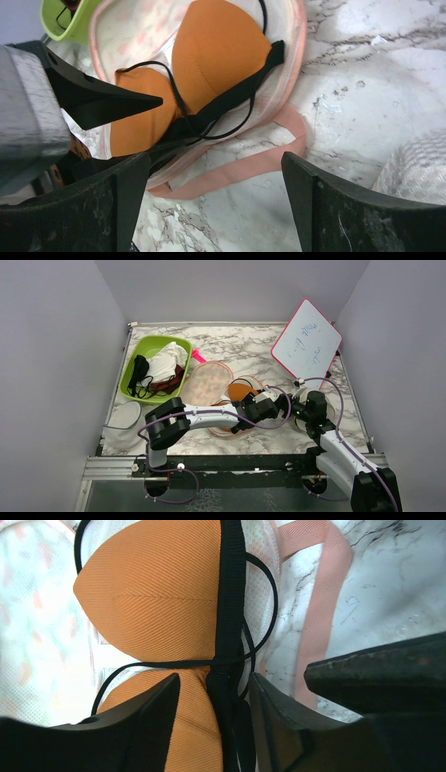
**Question:** In this image, is the bra located at (x=152, y=598) less than 3.1 cm from the tips of the fingers? (Y/N)
**Answer:** N.

